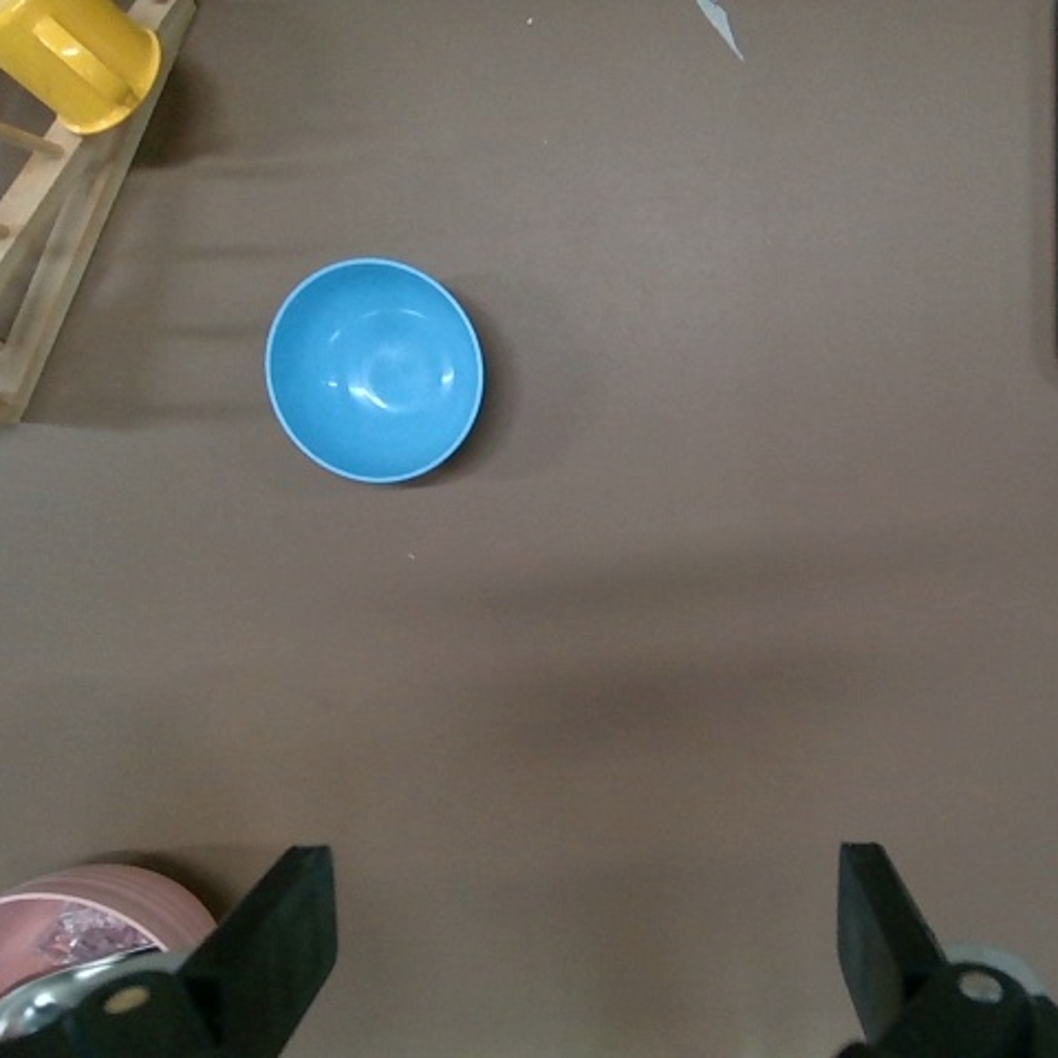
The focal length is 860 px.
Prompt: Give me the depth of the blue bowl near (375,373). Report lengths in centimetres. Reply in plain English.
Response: The blue bowl near (375,373) appears at a camera distance of 55.8 centimetres.

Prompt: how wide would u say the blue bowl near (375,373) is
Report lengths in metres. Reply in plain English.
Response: The blue bowl near (375,373) measures 0.131 metres across.

